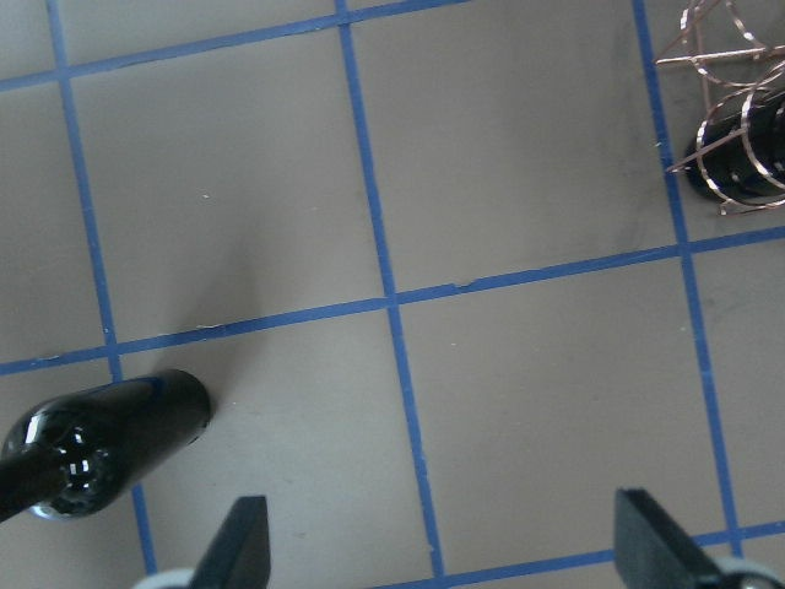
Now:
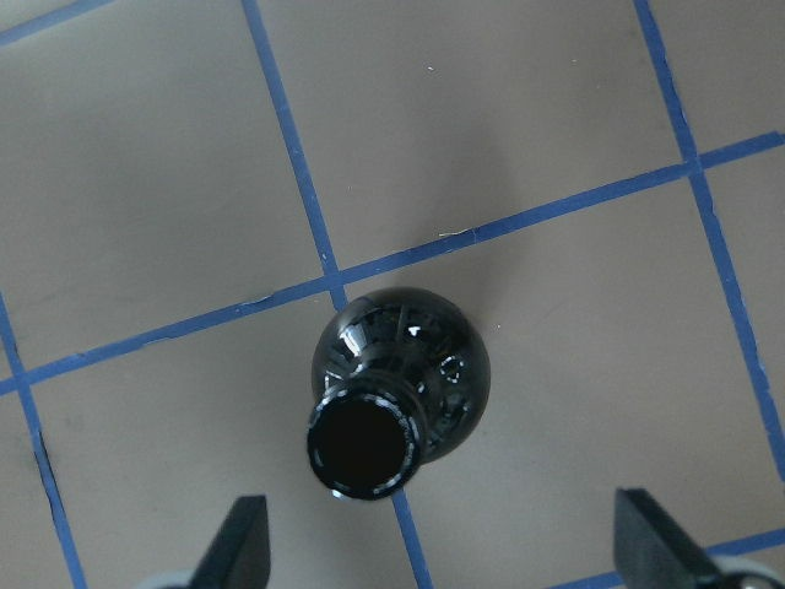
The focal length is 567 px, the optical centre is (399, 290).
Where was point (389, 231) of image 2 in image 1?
[163, 315]
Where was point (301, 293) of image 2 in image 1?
[82, 360]
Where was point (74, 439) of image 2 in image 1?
out of view
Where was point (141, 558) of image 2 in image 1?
out of view
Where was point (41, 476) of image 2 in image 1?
out of view
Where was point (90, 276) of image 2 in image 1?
out of view
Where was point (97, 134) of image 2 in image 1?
out of view
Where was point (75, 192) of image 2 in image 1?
out of view
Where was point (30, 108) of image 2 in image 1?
out of view
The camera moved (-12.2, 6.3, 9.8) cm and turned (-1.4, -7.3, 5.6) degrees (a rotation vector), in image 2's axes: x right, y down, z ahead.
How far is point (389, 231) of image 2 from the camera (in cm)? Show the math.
Same point in image 1: (163, 315)
Lens distortion: small
Corrected for the turn = (163, 315) rotated by (1.4, 7.3, -5.6) degrees = (247, 319)
Shift in x = 247 − 389 = -142 px
Pixels from centre = 247 − 399 = -152 px
Depth = (focal length × move right − pixels from centre × move ahead) ÷ shift = (567 × (-12.2) − (-152) × 9.8) ÷ (-142) = (-6917.4 − (-1489.6)) ÷ (-142) = -5427.8 ÷ (-142) = 38.2 cm
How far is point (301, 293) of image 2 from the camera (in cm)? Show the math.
Same point in image 1: (82, 360)
Lens distortion: small
Corrected for the turn = (82, 360) rotated by (1.4, 7.3, -5.6) degrees = (179, 368)
Shift in x = 179 − 301 = -122 px
Pixels from centre = 179 − 399 = -220 px
Depth = (focal length × move right − pixels from centre × move ahead) ÷ shift = (567 × (-12.2) − (-220) × 9.8) ÷ (-122) = (-6917.4 − (-2156)) ÷ (-122) = -4761.4 ÷ (-122) = 39.0 cm
